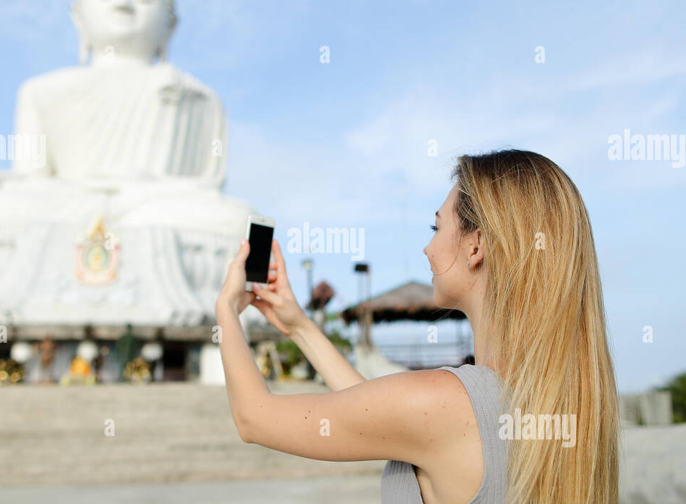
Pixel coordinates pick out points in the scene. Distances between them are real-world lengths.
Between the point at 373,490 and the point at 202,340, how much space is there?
12071 millimetres

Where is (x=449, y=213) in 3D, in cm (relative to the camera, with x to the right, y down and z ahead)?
(20, -7, 137)

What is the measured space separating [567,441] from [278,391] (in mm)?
13501

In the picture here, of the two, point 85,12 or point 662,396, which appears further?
point 85,12

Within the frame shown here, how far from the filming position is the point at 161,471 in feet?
29.7

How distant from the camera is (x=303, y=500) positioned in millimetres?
7531

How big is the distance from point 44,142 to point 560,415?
24.2 m

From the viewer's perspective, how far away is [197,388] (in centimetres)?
1311

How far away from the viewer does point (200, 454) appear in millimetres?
9635

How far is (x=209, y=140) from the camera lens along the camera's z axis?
79.6ft

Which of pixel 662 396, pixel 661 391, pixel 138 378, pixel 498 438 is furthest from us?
pixel 138 378

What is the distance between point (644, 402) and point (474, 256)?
6.84 m

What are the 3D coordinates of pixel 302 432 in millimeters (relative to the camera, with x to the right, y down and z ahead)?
(-66, 293, 1179)

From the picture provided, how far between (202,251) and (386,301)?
23.9 feet

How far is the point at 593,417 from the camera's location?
116 centimetres

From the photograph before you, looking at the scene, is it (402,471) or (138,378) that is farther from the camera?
(138,378)

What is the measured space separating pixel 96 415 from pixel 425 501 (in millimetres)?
11101

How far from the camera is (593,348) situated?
1.18 metres

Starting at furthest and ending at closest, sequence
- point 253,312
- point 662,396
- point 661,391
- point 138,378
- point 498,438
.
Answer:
point 253,312 > point 138,378 > point 661,391 > point 662,396 > point 498,438

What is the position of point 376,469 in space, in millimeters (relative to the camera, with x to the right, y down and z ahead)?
(440, 2871, 9614)

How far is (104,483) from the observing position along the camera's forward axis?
342 inches

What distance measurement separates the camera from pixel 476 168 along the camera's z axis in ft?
4.28
